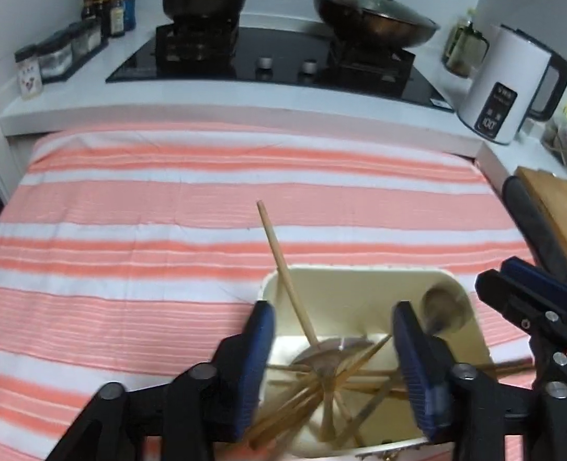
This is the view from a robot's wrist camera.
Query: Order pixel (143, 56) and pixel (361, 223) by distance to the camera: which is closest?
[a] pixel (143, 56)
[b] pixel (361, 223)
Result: b
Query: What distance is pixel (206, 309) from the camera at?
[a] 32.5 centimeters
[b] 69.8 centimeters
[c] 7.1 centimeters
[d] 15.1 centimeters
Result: a
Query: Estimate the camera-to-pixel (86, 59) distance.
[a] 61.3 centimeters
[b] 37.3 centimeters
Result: a
